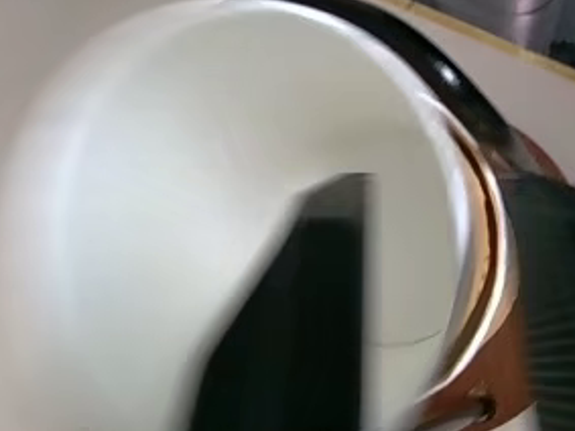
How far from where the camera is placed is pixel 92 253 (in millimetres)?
138

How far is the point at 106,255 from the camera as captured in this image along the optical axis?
0.457ft

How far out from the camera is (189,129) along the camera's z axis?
135mm

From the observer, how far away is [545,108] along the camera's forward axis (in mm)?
247

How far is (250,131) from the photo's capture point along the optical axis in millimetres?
139

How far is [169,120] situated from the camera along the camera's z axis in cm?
13.3

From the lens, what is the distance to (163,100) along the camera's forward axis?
0.13m
